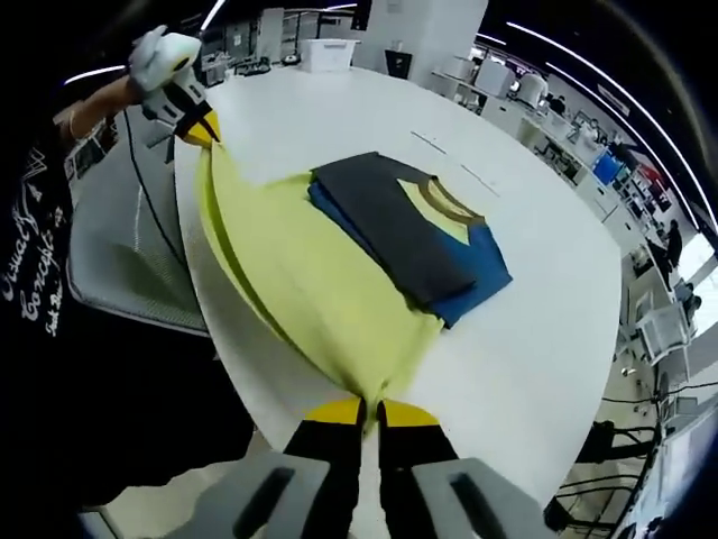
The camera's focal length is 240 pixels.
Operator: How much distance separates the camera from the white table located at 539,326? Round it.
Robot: 29cm
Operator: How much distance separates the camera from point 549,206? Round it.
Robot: 48cm
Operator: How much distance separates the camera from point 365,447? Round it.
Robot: 19cm
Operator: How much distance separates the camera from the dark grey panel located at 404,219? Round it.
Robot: 33cm
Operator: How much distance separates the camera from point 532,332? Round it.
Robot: 28cm
